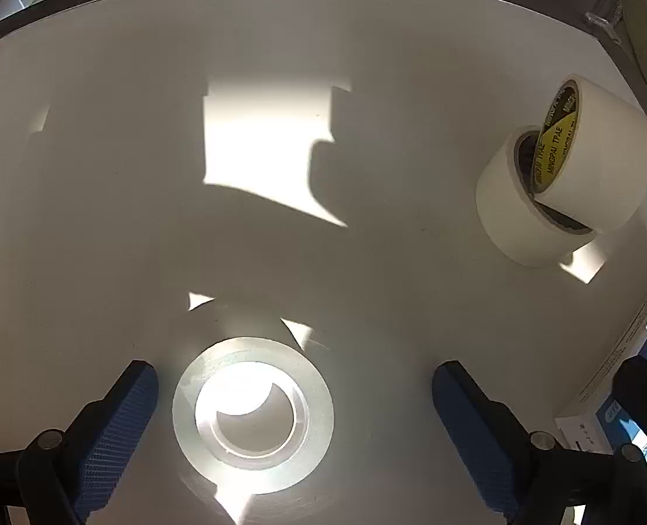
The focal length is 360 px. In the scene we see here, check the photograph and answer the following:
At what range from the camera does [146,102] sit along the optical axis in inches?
5.86

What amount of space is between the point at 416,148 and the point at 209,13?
0.506 feet

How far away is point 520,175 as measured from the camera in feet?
0.389

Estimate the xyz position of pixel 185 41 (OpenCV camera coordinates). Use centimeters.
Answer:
(-7.6, -12.7, 16.5)

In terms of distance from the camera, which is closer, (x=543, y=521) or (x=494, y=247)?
(x=543, y=521)

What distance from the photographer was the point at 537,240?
0.119 meters

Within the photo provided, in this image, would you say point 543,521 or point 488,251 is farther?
point 488,251

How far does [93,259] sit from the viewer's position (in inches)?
4.84

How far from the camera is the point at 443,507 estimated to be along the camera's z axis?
4.02 inches

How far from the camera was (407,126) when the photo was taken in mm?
153

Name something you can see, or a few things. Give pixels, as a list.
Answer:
- clear tape roll (254, 416)

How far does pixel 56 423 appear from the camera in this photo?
10.0 cm

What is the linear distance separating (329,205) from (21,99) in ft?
0.704

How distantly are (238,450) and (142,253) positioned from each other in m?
0.081

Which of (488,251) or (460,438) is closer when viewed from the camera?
(460,438)

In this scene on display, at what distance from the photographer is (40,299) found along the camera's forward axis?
0.379ft

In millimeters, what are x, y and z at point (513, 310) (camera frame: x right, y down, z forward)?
(76, 19, 128)

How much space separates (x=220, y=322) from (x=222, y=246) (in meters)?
0.028
